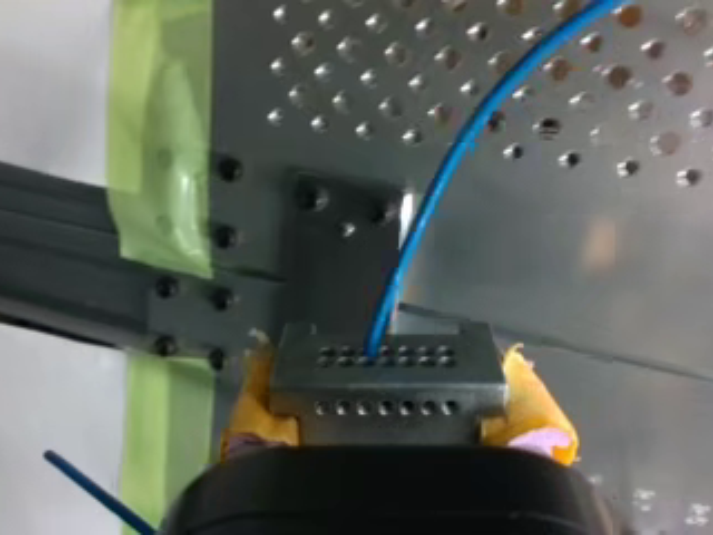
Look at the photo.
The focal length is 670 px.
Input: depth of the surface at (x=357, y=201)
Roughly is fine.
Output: Close to 27 cm.
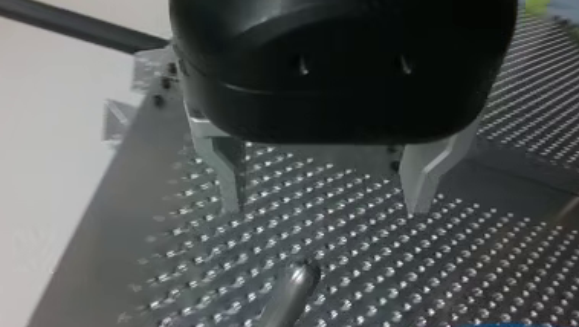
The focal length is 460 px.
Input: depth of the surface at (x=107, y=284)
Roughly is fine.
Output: Close to 29 cm.
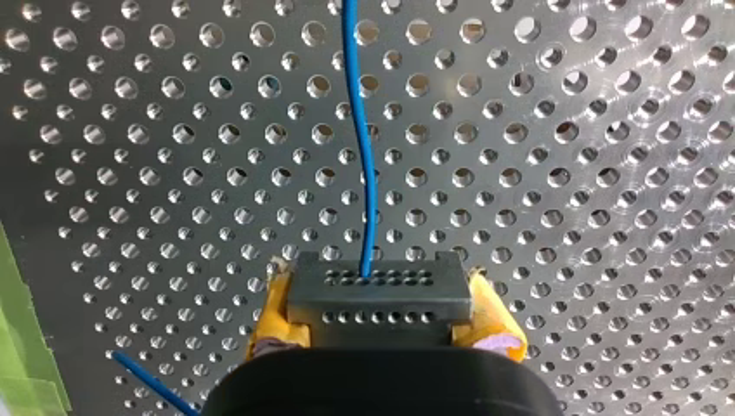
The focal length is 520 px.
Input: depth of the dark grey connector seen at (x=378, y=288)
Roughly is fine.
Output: Close to 12 cm.
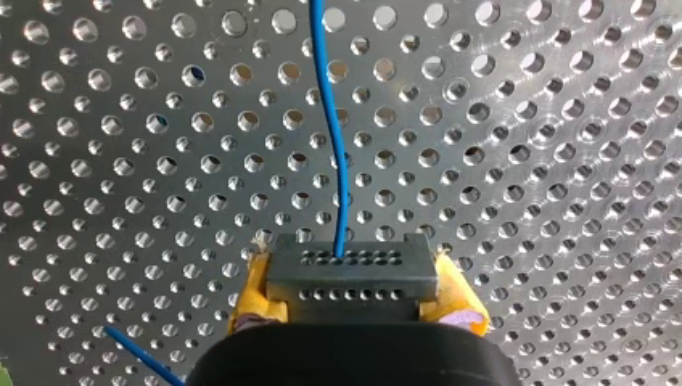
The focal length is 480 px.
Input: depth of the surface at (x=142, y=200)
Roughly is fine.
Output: Close to 23 cm.
